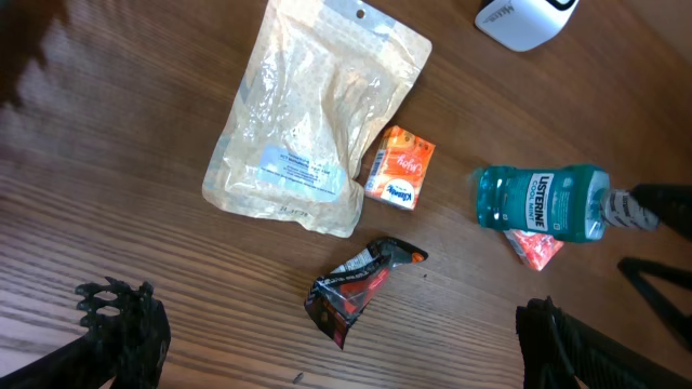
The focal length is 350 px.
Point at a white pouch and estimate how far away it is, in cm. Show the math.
Location: (337, 58)
Endpoints: (240, 86), (376, 136)
Size in the image = sqrt((376 - 240)^2 + (136 - 86)^2) = 145 px
True size ≈ 13.4 cm
Depth = focal length * true size / size in the image = 350 * 13.4 / 145 = 32.3 cm
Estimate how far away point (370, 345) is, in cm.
38.3
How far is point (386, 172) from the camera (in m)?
0.350
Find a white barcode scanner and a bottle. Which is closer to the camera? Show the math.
White barcode scanner: pixel (522, 22), depth ≈ 38.7 cm
Bottle: pixel (560, 203), depth ≈ 33.2 cm
Comparison: 33.2 < 38.7
Closer: bottle
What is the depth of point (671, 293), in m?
0.599
